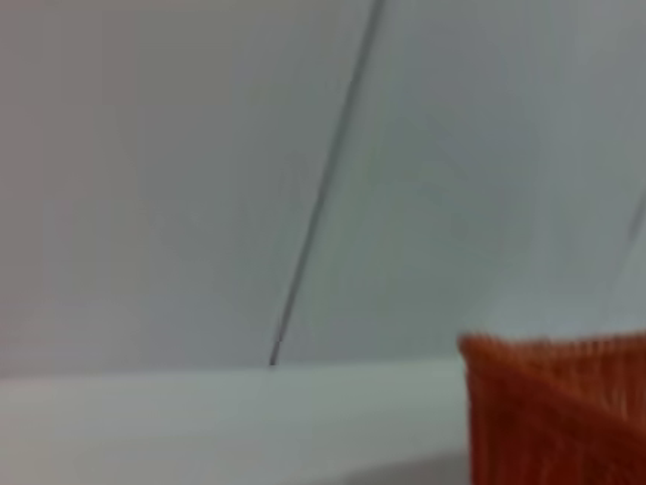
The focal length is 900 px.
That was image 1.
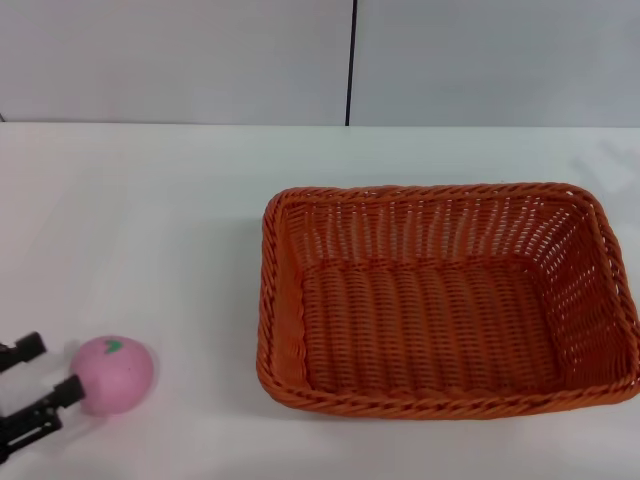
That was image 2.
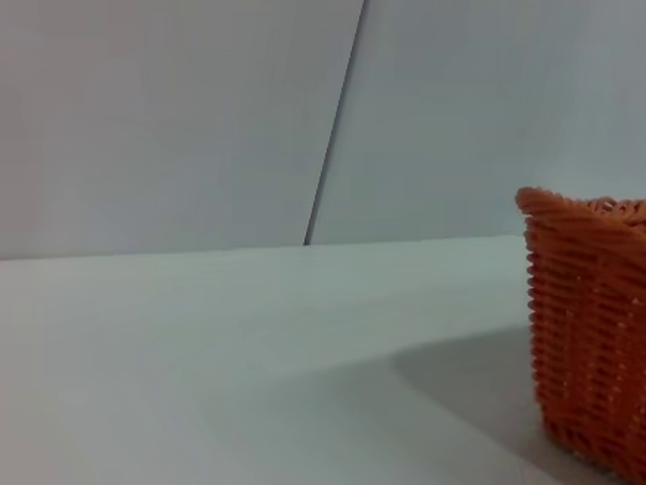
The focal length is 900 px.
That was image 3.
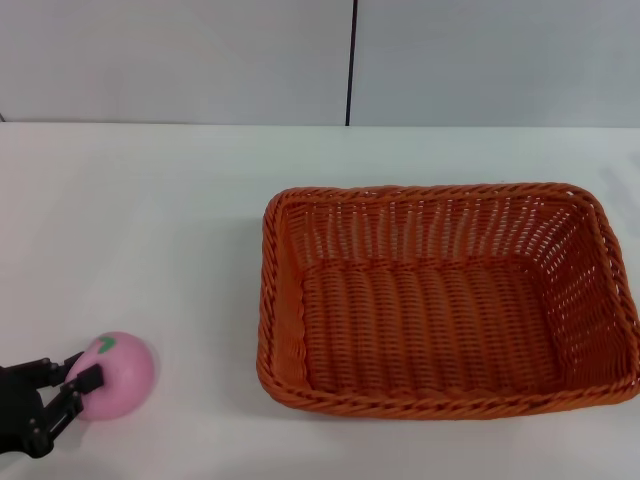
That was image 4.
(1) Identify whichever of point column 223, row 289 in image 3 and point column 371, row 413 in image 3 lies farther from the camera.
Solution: Point column 223, row 289 in image 3 is further away.
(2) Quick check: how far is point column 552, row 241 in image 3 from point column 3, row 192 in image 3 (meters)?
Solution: Roughly 0.241m in a straight line.
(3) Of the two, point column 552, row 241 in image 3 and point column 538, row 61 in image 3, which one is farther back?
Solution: That's point column 538, row 61 in image 3.
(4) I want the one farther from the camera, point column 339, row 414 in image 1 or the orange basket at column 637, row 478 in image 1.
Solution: Point column 339, row 414 in image 1.
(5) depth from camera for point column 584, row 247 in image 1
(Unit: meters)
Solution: Maybe 0.712m.
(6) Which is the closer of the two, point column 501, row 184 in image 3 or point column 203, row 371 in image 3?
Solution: Looks like point column 203, row 371 in image 3.
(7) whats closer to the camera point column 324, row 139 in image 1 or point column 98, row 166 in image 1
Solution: Point column 98, row 166 in image 1.
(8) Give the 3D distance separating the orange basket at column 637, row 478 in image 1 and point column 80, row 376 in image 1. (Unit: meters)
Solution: The distance is about 0.280m.
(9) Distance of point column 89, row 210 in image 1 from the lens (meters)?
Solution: 0.436m, roughly.
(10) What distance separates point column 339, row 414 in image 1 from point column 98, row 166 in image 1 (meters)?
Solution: 0.204m
